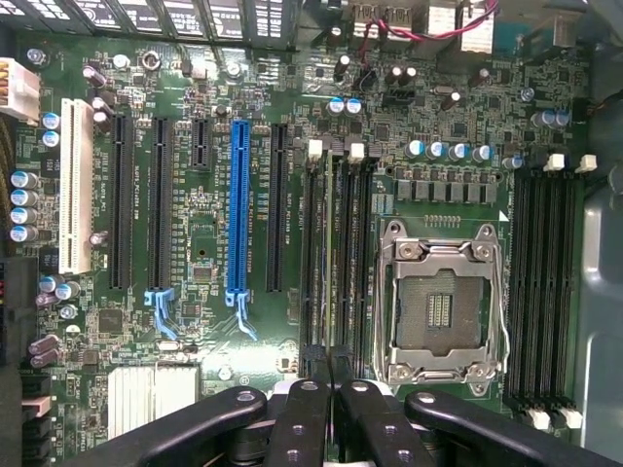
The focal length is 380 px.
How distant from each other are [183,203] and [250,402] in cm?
13.6

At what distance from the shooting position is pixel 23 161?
197 mm

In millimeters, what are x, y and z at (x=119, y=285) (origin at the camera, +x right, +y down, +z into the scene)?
(-99, 25, 197)

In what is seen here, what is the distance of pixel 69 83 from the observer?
0.652 ft

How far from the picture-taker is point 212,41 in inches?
8.00

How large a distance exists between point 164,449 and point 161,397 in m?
0.14

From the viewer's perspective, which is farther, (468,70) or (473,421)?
(468,70)

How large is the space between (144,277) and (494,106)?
0.728ft

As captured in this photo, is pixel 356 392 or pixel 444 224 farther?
pixel 444 224

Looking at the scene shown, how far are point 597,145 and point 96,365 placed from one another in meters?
0.31

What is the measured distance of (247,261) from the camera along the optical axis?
21.2cm

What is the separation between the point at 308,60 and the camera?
0.696 ft

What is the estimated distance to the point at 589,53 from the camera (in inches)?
9.09

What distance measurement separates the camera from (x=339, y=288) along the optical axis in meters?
0.22

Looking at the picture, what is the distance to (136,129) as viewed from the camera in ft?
0.67

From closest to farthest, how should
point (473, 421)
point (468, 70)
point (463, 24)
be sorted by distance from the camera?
1. point (473, 421)
2. point (463, 24)
3. point (468, 70)

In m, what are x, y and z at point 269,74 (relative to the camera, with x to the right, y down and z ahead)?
(-0.023, -0.090, 0.210)

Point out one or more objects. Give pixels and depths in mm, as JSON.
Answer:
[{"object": "open CPU socket", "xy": [438, 305], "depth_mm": 222}, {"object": "motherboard", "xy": [194, 322], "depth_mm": 210}]
